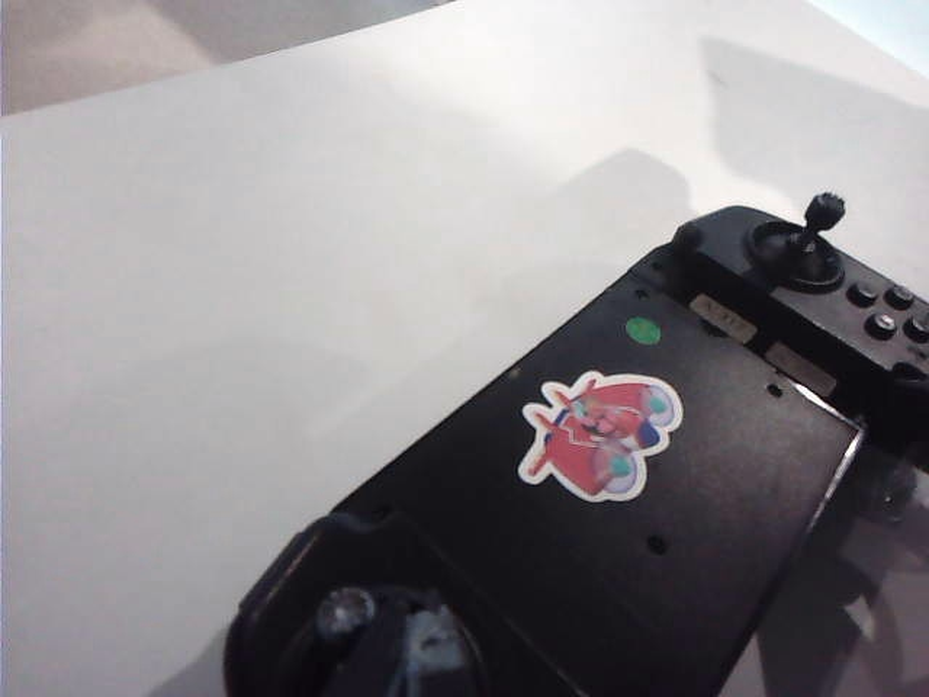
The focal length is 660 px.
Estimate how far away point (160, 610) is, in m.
0.143
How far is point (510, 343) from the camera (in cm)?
21.0
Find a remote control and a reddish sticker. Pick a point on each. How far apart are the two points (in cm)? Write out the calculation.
Remote control: at (610, 494), depth ≈ 15.3 cm
Reddish sticker: at (600, 431), depth ≈ 16.3 cm
Gap in the image plane ≈ 1.3 cm
Depth gap = 16.3 - 15.3 = 1.0 cm
Distance = √(gap in the image plane² + depth gap²) = √(1.3² + 1.0²) = 1.6 cm
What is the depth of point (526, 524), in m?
0.143
